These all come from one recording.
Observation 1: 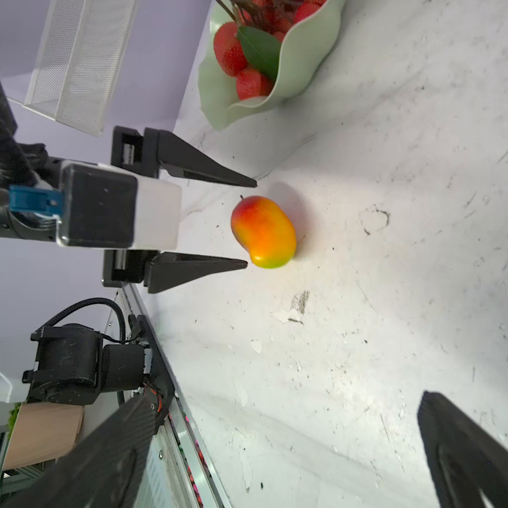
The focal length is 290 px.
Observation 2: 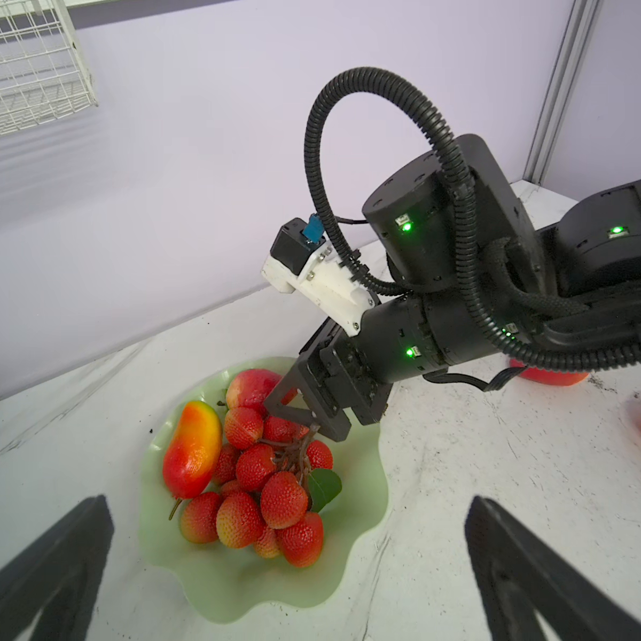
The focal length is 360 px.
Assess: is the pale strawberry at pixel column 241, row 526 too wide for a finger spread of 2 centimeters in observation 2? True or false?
true
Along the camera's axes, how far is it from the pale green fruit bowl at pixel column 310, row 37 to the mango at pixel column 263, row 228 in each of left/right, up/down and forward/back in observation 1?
left by 3.8 centimeters, down by 14.0 centimeters, forward by 0.7 centimeters
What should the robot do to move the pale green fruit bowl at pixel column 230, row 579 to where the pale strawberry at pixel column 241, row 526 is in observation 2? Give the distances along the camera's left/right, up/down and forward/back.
right by 0.7 centimeters, up by 3.6 centimeters, forward by 0.6 centimeters
